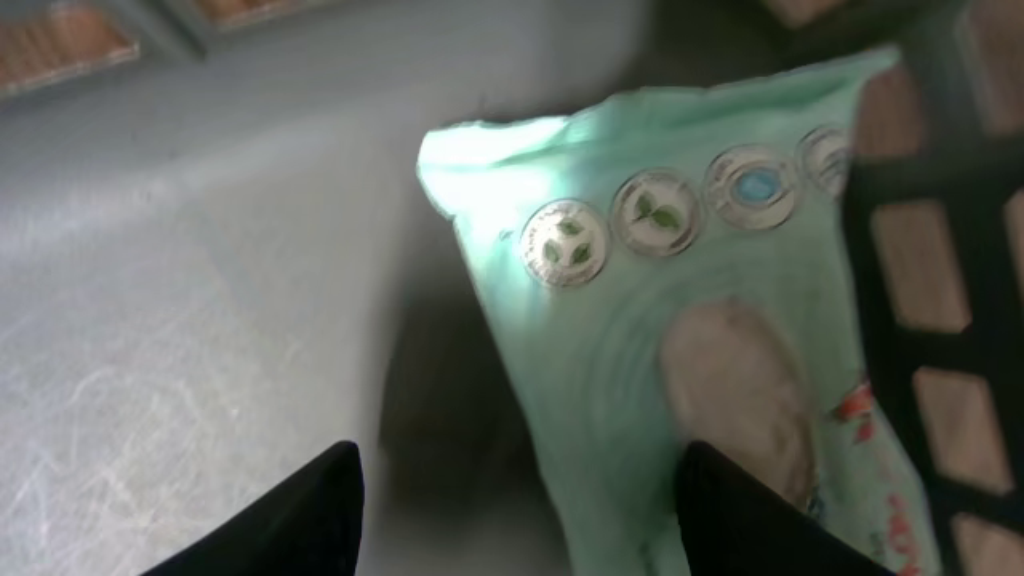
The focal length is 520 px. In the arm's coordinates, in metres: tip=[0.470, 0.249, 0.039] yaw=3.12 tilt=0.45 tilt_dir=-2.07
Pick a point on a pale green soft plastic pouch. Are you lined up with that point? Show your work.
Pale green soft plastic pouch: pixel (584, 296)
Spot straight below the gripper: (499, 450)
Error right in the picture ~ 0.011 m
Error up in the picture ~ 0.033 m
Picture right, in the arm's axes = (cos(yaw), sin(yaw)) = (cos(3.12), sin(3.12)) = (-1.000, 0.022)
Picture up, in the arm's axes = (-sin(yaw), cos(yaw)) = (-0.022, -1.000)
Move = error right * picture right + error up * picture up = 0.011 * (-1.000, 0.022) + 0.033 * (-0.022, -1.000) = (-0.012, -0.033) m
Target = tip + move = (0.470, 0.249) + (-0.012, -0.033) = (0.458, 0.216) m
Distance to move = sqrt((-0.012)**2 + (-0.033)**2) = 0.035 m
Lined up (within 0.02 m)? 0.035 >= 0.02, so no
